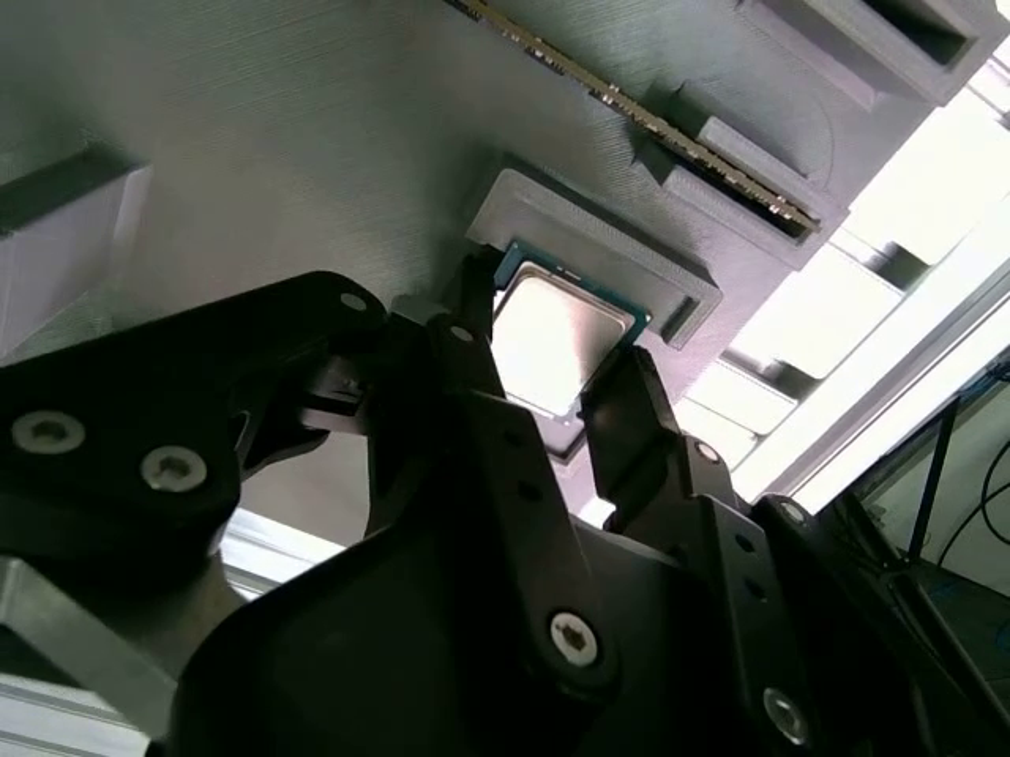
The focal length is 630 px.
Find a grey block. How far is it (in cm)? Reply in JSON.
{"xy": [527, 205], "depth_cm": 13.1}
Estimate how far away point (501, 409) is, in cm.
9.6
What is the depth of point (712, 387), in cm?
17.8
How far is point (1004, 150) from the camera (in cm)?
14.3
